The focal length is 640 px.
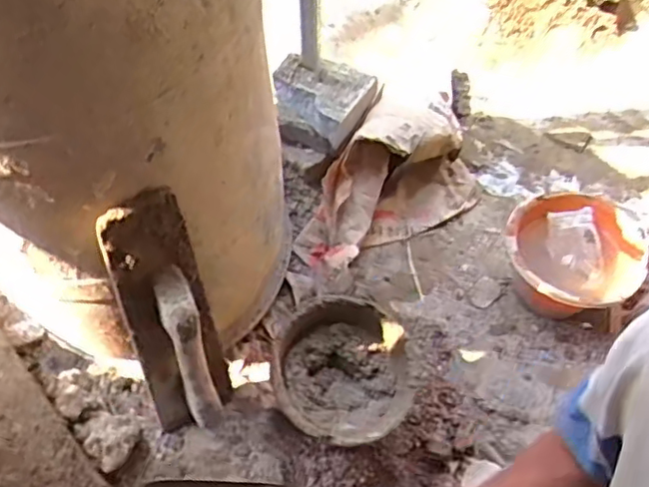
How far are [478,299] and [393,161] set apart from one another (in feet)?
1.115

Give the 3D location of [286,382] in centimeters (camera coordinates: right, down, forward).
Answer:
(-6.3, 22.7, 103.7)

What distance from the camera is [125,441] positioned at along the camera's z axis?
1013mm

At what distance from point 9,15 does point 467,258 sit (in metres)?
0.994

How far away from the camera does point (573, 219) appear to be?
46.57 inches

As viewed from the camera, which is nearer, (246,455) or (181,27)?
(181,27)

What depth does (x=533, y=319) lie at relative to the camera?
1.244 meters

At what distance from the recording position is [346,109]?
4.118 feet

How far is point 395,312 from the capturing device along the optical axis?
4.158ft

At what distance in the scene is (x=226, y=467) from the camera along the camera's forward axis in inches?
42.40

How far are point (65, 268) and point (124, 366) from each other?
332mm

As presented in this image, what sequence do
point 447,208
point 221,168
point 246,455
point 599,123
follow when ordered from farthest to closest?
point 599,123, point 447,208, point 246,455, point 221,168

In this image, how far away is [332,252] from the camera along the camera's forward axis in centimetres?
124.4

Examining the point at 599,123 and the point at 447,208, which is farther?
the point at 599,123

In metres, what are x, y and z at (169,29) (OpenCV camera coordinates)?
(-0.164, -0.226, 0.671)

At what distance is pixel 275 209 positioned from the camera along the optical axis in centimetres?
108.6

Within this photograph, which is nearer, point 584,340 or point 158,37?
point 158,37

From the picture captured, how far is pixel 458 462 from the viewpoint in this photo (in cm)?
119.9

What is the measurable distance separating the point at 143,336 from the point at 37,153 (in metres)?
0.322

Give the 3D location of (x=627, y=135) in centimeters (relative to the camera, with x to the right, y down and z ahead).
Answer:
(74.2, -26.5, 155.6)

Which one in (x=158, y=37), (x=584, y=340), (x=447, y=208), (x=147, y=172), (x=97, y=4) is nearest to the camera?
(x=97, y=4)

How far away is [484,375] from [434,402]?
10.8 cm

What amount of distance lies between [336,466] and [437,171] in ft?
2.176
